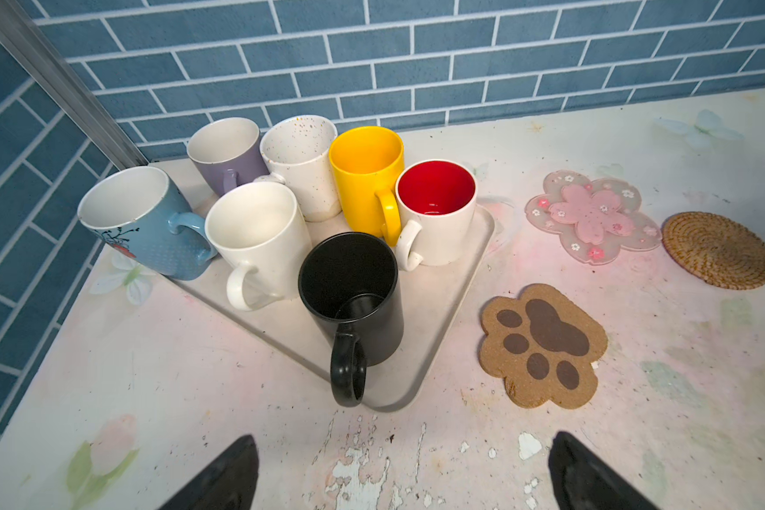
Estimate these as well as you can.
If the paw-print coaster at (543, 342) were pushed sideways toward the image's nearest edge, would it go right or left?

right

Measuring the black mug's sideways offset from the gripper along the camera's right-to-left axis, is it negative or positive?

positive

